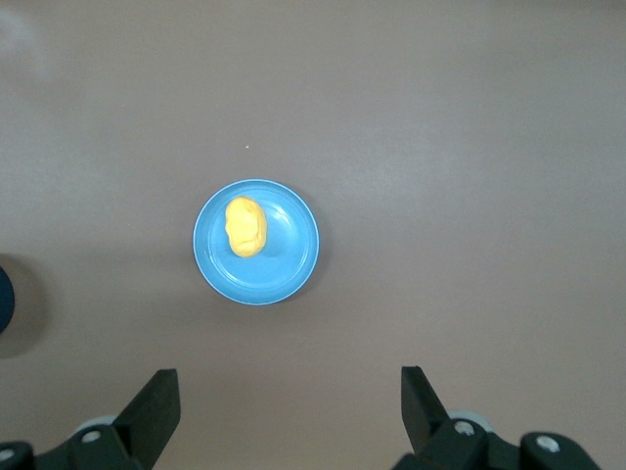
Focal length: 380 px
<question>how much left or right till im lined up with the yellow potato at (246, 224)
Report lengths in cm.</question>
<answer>left: 8.6 centimetres</answer>
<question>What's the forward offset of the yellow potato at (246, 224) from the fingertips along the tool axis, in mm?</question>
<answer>approx. 402 millimetres</answer>
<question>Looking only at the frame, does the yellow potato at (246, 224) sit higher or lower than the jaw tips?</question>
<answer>higher</answer>
